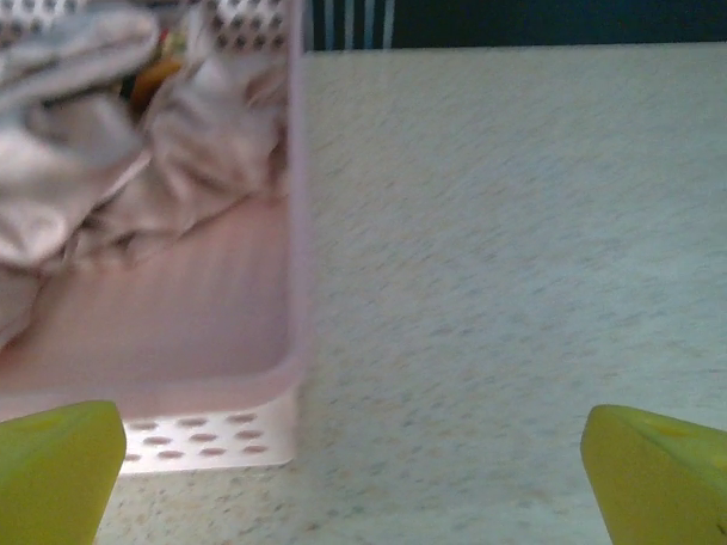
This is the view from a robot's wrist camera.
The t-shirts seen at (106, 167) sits 18.2 centimeters from the gripper's fingertips.
